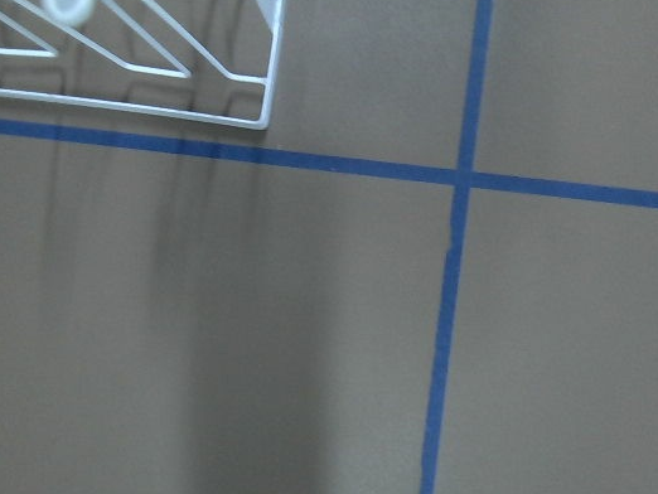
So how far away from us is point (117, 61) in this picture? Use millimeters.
377 mm

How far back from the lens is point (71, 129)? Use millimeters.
383 mm

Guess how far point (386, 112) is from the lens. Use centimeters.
36.6 cm

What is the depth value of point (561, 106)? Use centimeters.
35.8 cm

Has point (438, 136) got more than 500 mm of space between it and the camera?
no

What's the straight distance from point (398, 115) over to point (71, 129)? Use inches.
8.3 in

